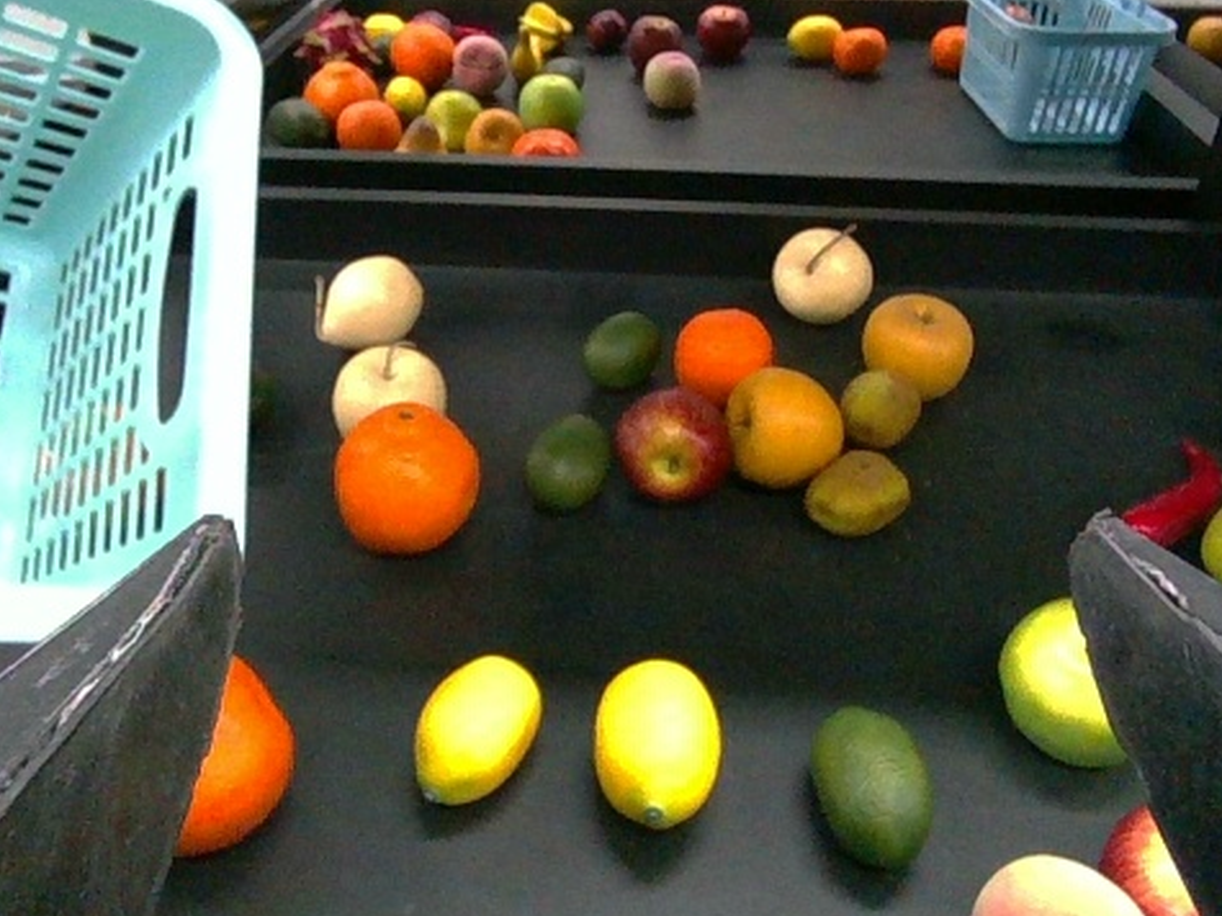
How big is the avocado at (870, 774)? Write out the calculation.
Physical size ~ 7.5 cm
Edges: (870, 708), (870, 868)
Size in the image = 868 - 708 = 160 px
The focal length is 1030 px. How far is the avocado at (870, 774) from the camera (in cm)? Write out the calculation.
Depth = focal length * physical size / size in the image = 1030 * 7.5 / 160 = 48.3 cm
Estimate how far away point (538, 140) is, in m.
1.238
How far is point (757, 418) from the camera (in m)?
0.737
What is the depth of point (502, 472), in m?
0.765
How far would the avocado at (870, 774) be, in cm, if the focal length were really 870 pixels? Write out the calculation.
Depth = focal length * physical size / size in the image = 870 * 7.5 / 160 = 40.8 cm
